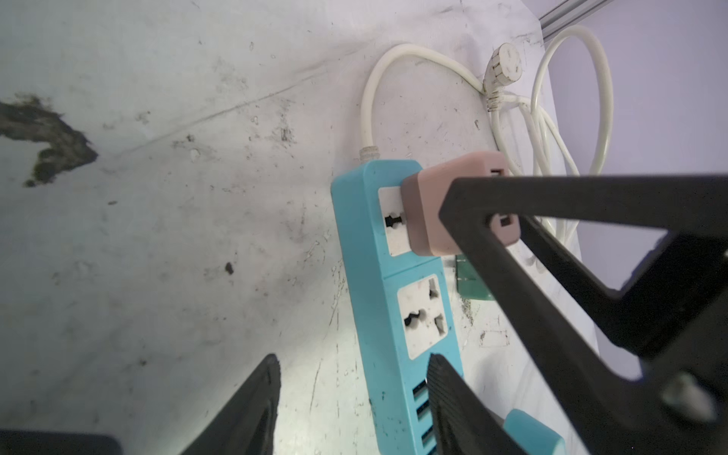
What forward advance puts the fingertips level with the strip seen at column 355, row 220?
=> That'd be 6.0 cm.
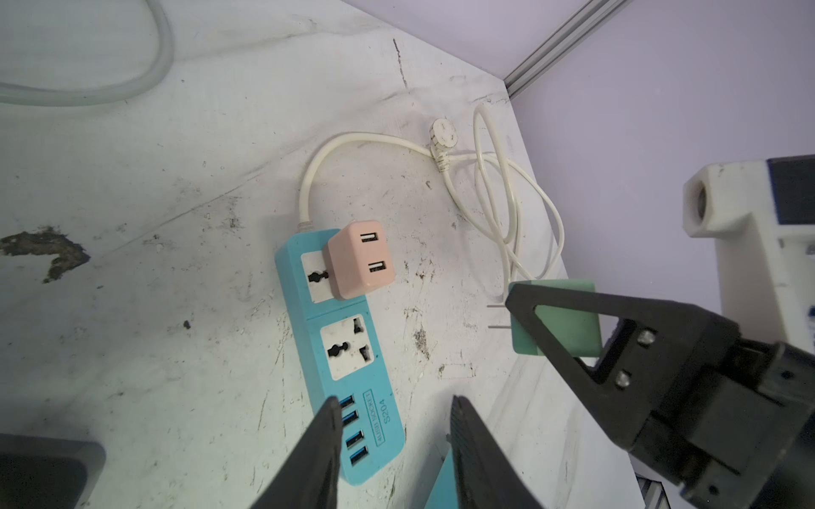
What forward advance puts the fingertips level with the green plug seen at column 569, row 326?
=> That'd be 6.2 cm.
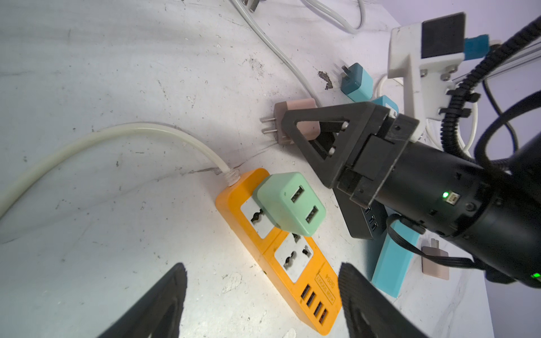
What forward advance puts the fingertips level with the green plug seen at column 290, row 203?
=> That'd be 4.1 cm.
